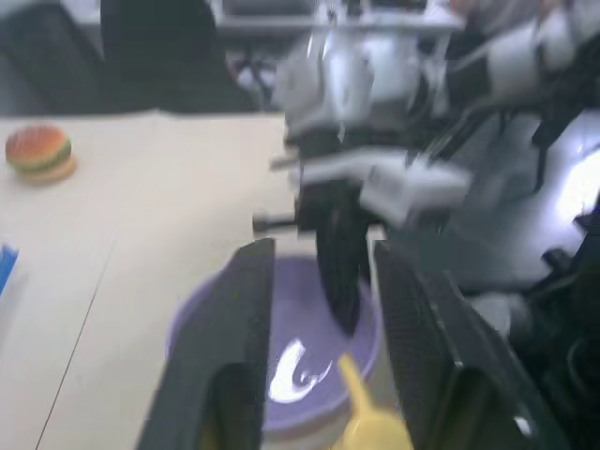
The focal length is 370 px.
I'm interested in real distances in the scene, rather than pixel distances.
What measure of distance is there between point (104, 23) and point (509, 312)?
1051 millimetres

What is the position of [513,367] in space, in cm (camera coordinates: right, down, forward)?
(3.5, 2.3, 6.0)

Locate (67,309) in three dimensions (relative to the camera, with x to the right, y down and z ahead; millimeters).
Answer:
(-231, 84, 365)

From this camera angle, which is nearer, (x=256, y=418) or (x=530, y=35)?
(x=256, y=418)

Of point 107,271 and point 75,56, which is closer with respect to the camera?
point 107,271

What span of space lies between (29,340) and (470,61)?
1.608 feet

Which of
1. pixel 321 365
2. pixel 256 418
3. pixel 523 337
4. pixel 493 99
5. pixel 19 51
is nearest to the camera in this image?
pixel 256 418

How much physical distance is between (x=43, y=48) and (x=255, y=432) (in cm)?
116.3

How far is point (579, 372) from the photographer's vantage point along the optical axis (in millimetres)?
391

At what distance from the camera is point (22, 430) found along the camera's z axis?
0.926 ft

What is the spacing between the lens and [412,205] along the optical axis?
169mm

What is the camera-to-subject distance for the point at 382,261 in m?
0.101

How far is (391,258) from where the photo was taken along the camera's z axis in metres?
0.092

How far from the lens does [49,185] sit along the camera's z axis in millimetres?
522

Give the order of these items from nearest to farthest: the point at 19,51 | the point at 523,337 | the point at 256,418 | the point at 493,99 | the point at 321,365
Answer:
the point at 256,418, the point at 321,365, the point at 493,99, the point at 523,337, the point at 19,51

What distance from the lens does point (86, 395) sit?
0.992ft

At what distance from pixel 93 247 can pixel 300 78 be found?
13.22 inches

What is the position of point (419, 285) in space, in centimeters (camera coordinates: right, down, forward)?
(2.3, 1.1, 7.0)

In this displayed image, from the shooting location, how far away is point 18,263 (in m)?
0.408

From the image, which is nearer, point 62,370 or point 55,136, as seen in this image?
point 62,370

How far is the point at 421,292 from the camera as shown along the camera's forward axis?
69 millimetres

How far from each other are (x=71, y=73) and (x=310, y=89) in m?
0.987

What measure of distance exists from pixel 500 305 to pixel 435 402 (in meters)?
0.510
